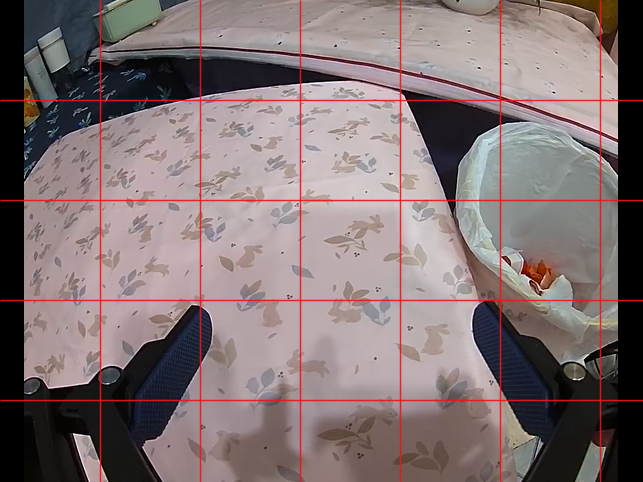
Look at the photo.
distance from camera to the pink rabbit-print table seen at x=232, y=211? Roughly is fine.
About 310 millimeters

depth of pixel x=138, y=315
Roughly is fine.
About 249 millimeters

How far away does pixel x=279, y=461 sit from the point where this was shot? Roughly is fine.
About 180 millimeters

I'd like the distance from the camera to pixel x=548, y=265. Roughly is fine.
About 408 millimeters

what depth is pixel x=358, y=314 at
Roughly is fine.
About 237 millimeters

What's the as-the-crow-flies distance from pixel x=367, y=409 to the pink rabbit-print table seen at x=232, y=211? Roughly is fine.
About 215 millimeters

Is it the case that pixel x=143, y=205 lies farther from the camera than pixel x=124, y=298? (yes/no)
Yes

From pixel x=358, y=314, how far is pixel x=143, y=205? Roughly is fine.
About 261 millimeters

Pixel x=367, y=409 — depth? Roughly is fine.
About 196 millimeters

